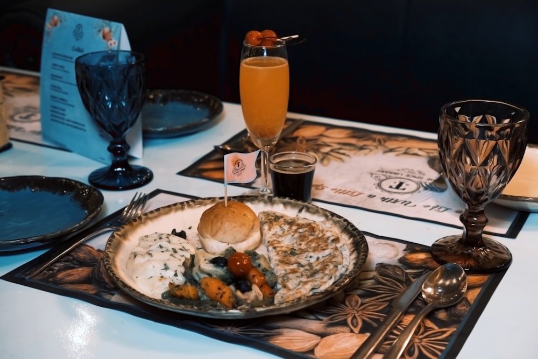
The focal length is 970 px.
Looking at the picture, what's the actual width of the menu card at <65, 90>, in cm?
Maybe 12.8 cm.
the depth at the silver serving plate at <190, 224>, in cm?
Roughly 101.8 cm from the viewpoint.
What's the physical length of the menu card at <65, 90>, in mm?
I'd guess 185 mm.
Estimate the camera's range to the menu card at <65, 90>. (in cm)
It's 126.9 cm away.
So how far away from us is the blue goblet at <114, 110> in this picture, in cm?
115.2 cm from the camera.
